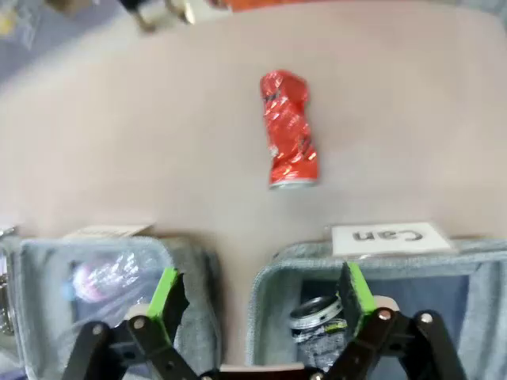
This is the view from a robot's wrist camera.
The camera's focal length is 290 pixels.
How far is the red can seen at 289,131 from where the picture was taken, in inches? Maybe 11.1 in.
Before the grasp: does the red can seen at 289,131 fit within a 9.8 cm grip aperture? Yes
